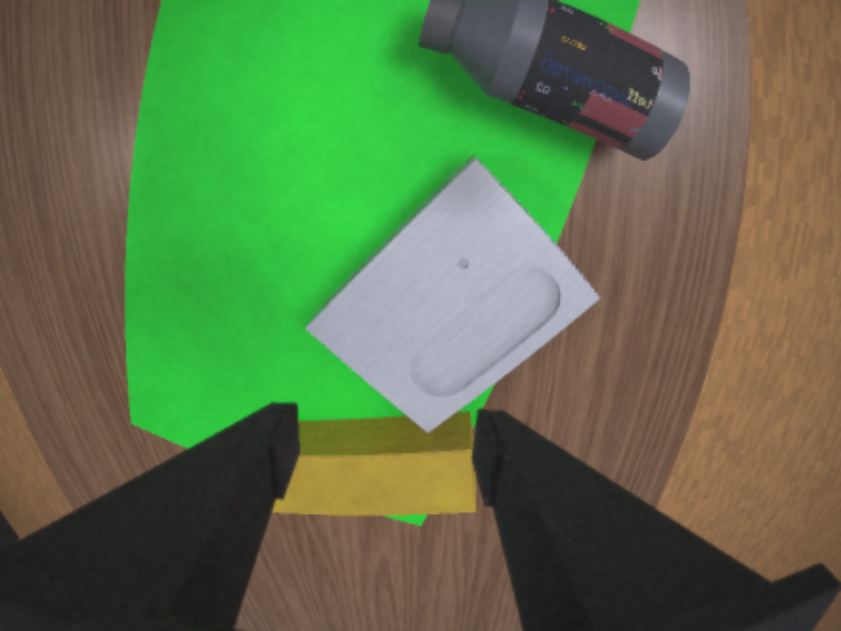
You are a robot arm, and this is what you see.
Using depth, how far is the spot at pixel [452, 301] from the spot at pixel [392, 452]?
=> Around 101 mm
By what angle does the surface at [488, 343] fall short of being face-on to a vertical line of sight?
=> Around 0 deg
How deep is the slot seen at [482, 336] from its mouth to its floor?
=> Around 5 mm
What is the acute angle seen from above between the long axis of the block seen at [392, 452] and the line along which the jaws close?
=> Around 11 deg
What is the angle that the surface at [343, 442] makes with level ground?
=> Around 90 deg
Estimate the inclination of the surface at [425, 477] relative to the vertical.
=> Around 90 deg
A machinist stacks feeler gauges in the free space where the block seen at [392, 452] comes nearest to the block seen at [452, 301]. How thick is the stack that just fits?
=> Around 5 mm
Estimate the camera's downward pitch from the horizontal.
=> Around 65 deg
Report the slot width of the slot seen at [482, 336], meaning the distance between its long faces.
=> Around 36 mm
